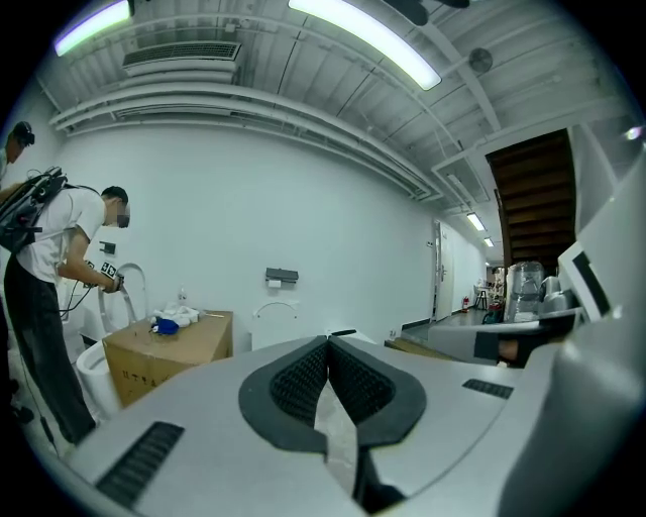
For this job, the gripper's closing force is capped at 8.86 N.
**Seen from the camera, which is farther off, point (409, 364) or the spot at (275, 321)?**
The spot at (275, 321)

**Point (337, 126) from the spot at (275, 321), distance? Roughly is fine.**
About 1.9 m

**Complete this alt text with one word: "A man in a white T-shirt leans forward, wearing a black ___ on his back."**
Backpack

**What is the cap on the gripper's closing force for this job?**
The gripper's closing force is capped at 8.86 N.

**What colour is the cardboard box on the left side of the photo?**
Brown

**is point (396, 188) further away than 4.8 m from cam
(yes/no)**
No

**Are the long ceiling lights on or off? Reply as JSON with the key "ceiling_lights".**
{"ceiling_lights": "on"}

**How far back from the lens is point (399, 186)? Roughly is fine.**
About 2.2 m

